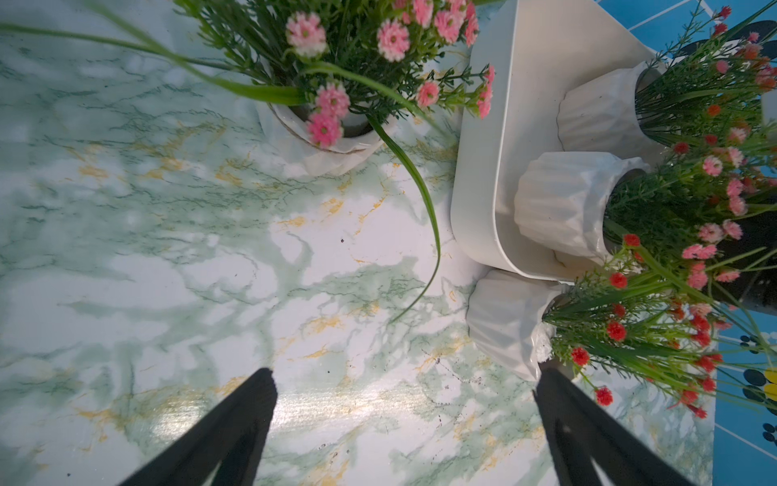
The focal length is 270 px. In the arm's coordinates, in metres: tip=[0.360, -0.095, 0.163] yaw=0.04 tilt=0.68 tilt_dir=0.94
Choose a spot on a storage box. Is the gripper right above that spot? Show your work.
Storage box: at (474, 177)
Where the gripper would land: (322, 302)
Offset right in the image ≈ 0.116 m
Offset up in the image ≈ 0.097 m
Image right, in the arm's axes = (cos(yaw), sin(yaw)) = (cos(0.04), sin(0.04)) = (0.999, 0.040)
Image up, in the arm's axes = (-sin(yaw), cos(yaw)) = (-0.040, 0.999)
Move = offset right × image right + offset up × image up = 0.116 × (0.999, 0.040) + 0.097 × (-0.040, 0.999) = (0.112, 0.102) m
Goal = tip + move = (0.360, -0.095) + (0.112, 0.102) = (0.472, 0.007) m
Distance to move = √(0.112² + 0.102²) = 0.151 m
Lined up (within 0.02 m)? 0.151 ≥ 0.02, so no
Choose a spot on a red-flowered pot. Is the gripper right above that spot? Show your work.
Red-flowered pot: at (505, 324)
Where the gripper would land: (322, 302)
Offset right in the image ≈ 0.147 m
Offset up in the image ≈ -0.022 m
Image right, in the arm's axes = (cos(yaw), sin(yaw)) = (cos(0.04), sin(0.04)) = (0.999, 0.040)
Image up, in the arm's axes = (-sin(yaw), cos(yaw)) = (-0.040, 0.999)
Move = offset right × image right + offset up × image up = 0.147 × (0.999, 0.040) + (-0.022) × (-0.040, 0.999) = (0.148, -0.016) m
Goal = tip + move = (0.360, -0.095) + (0.148, -0.016) = (0.508, -0.111) m
Distance to move = √(0.148² + (-0.016)²) = 0.149 m
Lined up (within 0.02 m)? 0.149 ≥ 0.02, so no
